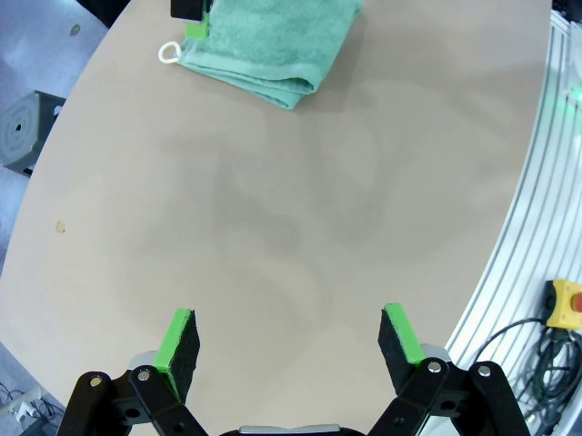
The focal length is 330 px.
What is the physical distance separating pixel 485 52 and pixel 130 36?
48.1 cm

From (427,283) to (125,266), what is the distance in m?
0.345

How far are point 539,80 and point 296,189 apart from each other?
0.376 m

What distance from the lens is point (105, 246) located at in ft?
1.180

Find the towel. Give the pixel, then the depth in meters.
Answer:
(274, 46), 0.355 meters

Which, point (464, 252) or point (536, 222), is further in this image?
point (536, 222)

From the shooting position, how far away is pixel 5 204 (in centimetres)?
130.3

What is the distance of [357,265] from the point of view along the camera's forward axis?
34.0 centimetres

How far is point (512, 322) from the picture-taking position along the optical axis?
44.9 cm

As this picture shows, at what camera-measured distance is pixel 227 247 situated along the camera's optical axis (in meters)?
0.350

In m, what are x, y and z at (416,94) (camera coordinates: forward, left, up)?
(0.344, -0.145, 0.148)

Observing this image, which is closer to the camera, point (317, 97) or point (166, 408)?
point (166, 408)

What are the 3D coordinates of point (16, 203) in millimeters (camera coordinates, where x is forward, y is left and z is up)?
(1296, 1425, 106)

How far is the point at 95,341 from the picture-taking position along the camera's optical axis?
35.5 centimetres

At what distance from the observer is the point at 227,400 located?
342 millimetres

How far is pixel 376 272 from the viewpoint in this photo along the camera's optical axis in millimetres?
338

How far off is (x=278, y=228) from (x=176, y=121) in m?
0.175
